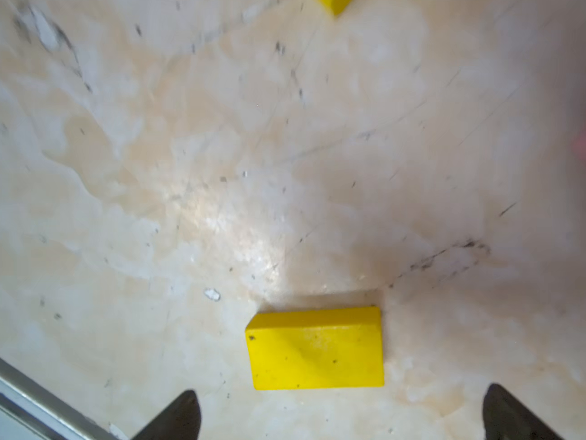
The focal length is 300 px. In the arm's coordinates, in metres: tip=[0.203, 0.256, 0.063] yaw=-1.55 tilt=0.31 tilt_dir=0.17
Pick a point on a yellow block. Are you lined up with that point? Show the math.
Yellow block: at (309, 349)
Going straight down, the gripper lands at: (342, 348)
Offset right in the picture ≈ -0.015 m
Offset up in the picture ≈ -0.001 m
Picture right, in the arm's axes = (cos(yaw), sin(yaw)) = (cos(-1.55), sin(-1.55)) = (0.021, -1.000)
Picture up, in the arm's axes = (-sin(yaw), cos(yaw)) = (1.000, 0.021)
Move = offset right × picture right + offset up × picture up = -0.015 × (0.021, -1.000) + (-0.001) × (1.000, 0.021) = (-0.001, 0.015) m
Goal = tip + move = (0.203, 0.256) + (-0.001, 0.015) = (0.202, 0.271) m
Distance to move = √((-0.001)² + 0.015²) = 0.015 m
Lined up (within 0.02 m)? 0.015 < 0.02, so yes
